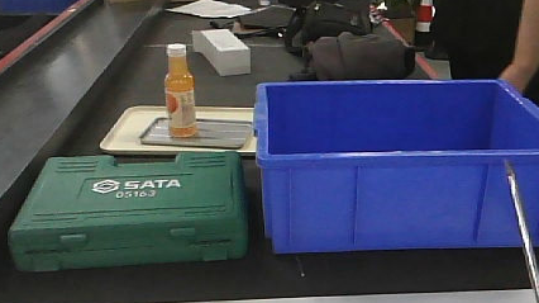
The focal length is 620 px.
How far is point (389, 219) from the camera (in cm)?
94.8
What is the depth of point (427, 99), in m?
1.193
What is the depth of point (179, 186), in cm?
101.8
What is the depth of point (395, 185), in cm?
92.1
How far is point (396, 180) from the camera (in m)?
0.917
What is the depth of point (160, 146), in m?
1.321
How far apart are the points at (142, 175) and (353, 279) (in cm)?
39.5
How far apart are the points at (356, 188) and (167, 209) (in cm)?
29.1
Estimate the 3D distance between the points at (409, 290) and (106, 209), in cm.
47.9
